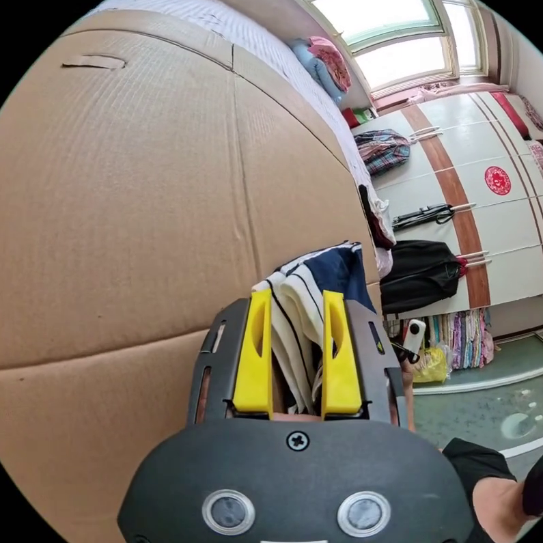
**Question:** How much is the distance from point <320, 190> to point <434, 341>? Answer in meters.
**Answer:** 2.53 m

**Question:** So how far is point <446, 193> from point <192, 339>? Answer in meters.
**Answer:** 2.83 m

**Question:** Camera-to-point <192, 339> range? Answer in meters.
**Answer:** 0.19 m

**Question:** Between point <404, 172> and point <142, 390>, which is nearer the lens?
**Answer:** Point <142, 390>

**Question:** From the camera, how far is point <434, 341>? Answer in meters.
**Answer:** 1.77 m

**Question:** If I'm looking through this camera, how far away is point <320, 190>? Answer in meters.
**Answer:** 0.54 m

**Question:** What distance separates point <391, 184> from the camera? Answer in meters.
**Answer:** 2.12 m

